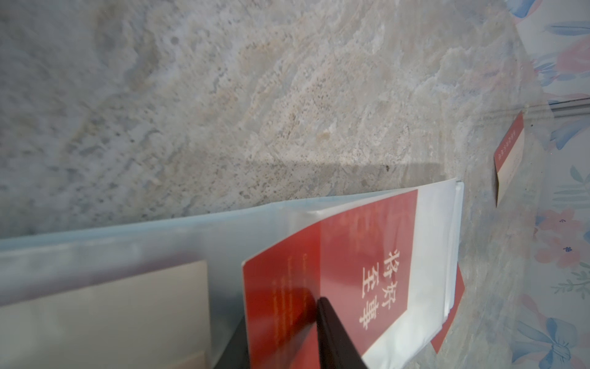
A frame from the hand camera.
Prompt: Is the cream-and-red card at pixel [509, 152]'s pixel column index in the image lower than the red card at pixel [345, 260]'s?
A. no B. yes
Response: A

Prompt: If you swept your eyes down from the top edge of the picture, which of the red card at pixel [345, 260] or the cream-and-red card at pixel [509, 152] would you come to first?
A. the red card B. the cream-and-red card
Response: B

Prompt: If this photo were converted to a disparity image with closer points shown lighter, which would be lighter, the red card at pixel [345, 260] or the cream-and-red card at pixel [509, 152]?
A. the red card B. the cream-and-red card
Response: A

Prompt: Suppose I rotate this shot 90° counterclockwise to make it portrait. Will the red card at pixel [345, 260] sit lower or higher in the frame than the cream-and-red card at pixel [509, 152]?
A. higher B. lower
Response: B

Prompt: If the photo is rotated 90 degrees clockwise, which ends up farther left: the cream-and-red card at pixel [509, 152] or the red card at pixel [345, 260]?
A. the cream-and-red card B. the red card
Response: B

